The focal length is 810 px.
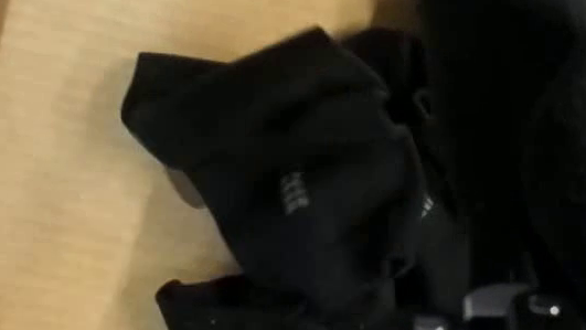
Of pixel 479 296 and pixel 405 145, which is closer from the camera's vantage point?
pixel 479 296

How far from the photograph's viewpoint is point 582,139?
0.132m

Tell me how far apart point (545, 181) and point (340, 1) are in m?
0.211

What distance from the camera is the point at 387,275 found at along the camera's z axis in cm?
28.8

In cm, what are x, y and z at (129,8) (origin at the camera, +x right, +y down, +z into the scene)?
(-6.2, -6.1, 33.5)

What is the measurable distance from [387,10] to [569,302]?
0.741 ft

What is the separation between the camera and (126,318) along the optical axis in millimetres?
336

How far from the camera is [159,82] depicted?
30.4cm

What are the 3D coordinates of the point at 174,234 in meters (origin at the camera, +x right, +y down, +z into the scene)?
(-0.046, 0.028, 0.336)

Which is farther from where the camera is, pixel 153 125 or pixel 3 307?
pixel 3 307

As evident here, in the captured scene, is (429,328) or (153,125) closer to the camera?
(429,328)

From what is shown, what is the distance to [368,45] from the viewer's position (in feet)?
1.021

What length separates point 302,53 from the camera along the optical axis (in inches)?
11.88

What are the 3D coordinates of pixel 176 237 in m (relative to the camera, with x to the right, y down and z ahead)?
(-0.046, 0.030, 0.336)

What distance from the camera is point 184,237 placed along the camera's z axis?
0.336 meters

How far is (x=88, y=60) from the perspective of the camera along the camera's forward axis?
33.5cm

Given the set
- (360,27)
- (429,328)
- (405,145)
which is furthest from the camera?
(360,27)

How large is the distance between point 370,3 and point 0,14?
5.58 inches

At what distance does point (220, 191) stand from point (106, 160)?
0.186ft

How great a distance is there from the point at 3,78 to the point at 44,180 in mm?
41

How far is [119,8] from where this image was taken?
335 mm

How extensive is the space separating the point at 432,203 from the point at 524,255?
0.150 metres

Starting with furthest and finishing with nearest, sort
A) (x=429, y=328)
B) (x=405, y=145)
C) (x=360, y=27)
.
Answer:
(x=360, y=27)
(x=405, y=145)
(x=429, y=328)
